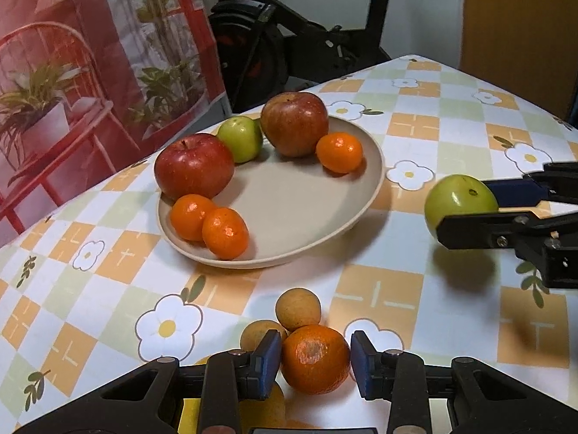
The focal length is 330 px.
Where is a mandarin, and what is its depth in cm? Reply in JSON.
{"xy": [314, 353], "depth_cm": 14.7}
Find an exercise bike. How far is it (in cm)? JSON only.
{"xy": [259, 59], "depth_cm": 107.6}
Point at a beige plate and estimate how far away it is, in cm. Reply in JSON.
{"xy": [292, 206], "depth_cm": 26.0}
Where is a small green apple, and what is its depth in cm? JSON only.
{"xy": [242, 133], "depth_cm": 28.0}
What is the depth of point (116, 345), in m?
0.207
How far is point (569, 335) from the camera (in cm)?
16.2
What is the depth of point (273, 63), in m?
1.083
